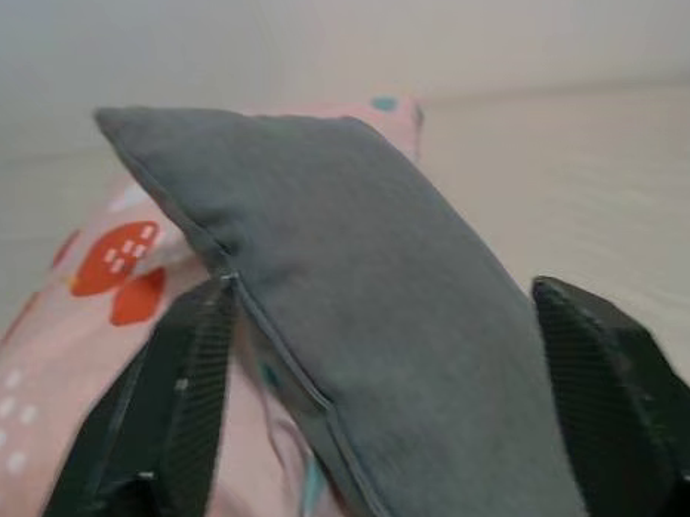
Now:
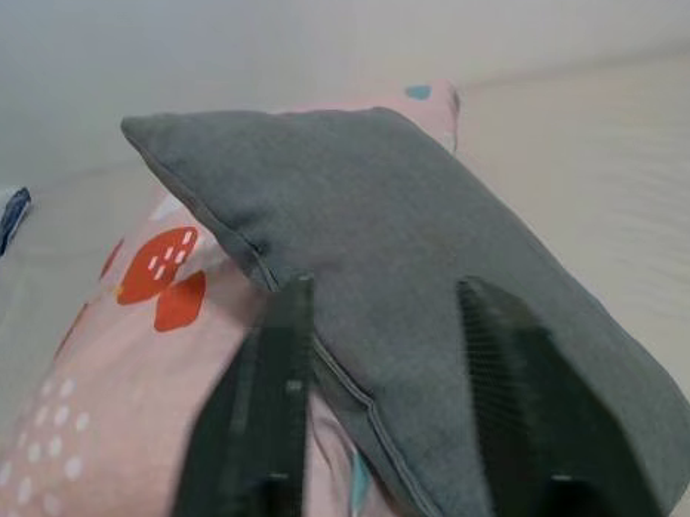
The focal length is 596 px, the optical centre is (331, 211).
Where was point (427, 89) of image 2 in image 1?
[393, 102]
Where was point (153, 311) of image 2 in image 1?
[109, 305]
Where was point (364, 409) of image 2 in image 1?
[323, 413]
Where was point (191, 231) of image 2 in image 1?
[152, 226]
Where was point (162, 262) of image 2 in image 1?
[119, 256]
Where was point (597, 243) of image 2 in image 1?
[545, 263]
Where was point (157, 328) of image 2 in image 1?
[113, 322]
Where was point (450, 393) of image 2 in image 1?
[409, 400]
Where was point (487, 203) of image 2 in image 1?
[450, 218]
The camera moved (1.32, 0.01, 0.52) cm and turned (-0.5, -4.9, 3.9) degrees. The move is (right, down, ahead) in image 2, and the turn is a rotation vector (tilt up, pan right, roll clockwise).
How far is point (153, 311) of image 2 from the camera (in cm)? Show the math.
Match in image 1: (109, 305)
Lens distortion: small
Corrected for the turn = (109, 305) rotated by (0.5, 4.9, -3.9) degrees = (172, 310)
Disparity in x = 172 − 153 = 19 px
Pixels from centre = 172 − 331 = -159 px
Depth = (focal length × move right − pixels from centre × move ahead) ÷ disparity = (596 × 1.32 − (-159) × 0.52) ÷ 19 = (786.72 − (-82.68)) ÷ 19 = 869.4 ÷ 19 = 45.8 cm
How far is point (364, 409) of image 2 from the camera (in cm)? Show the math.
Match in image 1: (323, 413)
Lens distortion: small
Corrected for the turn = (323, 413) rotated by (0.5, 4.9, -3.9) degrees = (388, 406)
Disparity in x = 388 − 364 = 24 px
Pixels from centre = 388 − 331 = 57 px
Depth = (focal length × move right − pixels from centre × move ahead) ÷ disparity = (596 × 1.32 − 57 × 0.52) ÷ 24 = (786.72 − 29.64) ÷ 24 = 757.08 ÷ 24 = 31.5 cm
